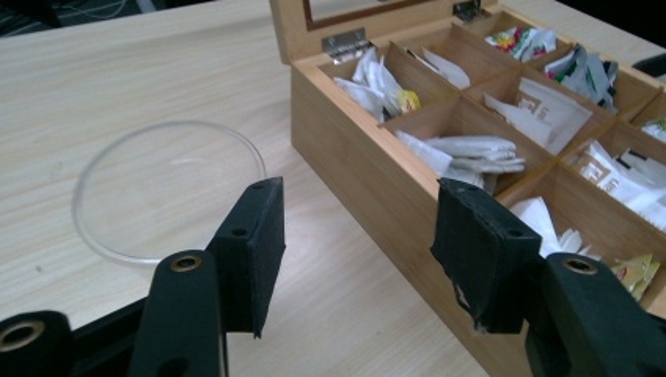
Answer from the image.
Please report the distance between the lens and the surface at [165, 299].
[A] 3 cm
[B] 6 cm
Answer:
B
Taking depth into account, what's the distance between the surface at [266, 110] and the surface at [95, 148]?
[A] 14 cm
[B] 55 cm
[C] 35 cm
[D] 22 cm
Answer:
A
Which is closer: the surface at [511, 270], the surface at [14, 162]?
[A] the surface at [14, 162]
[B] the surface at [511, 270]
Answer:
B
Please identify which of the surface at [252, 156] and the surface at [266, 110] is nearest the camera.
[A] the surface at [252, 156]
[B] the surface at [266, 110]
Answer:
A
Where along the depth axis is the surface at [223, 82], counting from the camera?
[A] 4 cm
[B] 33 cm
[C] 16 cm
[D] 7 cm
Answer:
B
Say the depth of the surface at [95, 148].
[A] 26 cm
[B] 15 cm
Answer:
A
